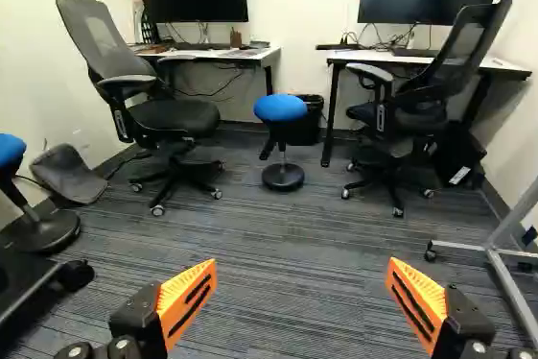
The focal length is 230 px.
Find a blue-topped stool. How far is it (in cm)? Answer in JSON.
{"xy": [48, 234], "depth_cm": 121.9}
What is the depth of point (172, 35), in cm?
200.5
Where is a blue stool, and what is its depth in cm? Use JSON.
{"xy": [278, 111], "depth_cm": 129.4}
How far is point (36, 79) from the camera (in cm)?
132.0
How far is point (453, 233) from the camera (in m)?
1.369
